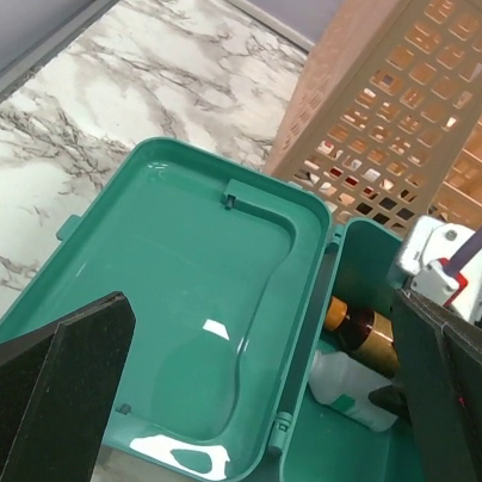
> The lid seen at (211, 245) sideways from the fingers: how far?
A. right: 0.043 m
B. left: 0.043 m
B.
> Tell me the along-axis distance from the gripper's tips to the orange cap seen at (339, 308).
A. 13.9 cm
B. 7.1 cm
A.
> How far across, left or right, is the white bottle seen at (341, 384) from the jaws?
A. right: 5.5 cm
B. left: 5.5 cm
A.
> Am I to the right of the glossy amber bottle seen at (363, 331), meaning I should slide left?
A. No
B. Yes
A.
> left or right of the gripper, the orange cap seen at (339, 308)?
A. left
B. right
B.
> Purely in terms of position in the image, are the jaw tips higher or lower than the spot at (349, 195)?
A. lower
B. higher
A.
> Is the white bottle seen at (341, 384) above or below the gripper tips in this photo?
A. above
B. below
B.
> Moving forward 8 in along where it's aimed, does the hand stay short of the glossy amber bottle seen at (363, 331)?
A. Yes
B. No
B.
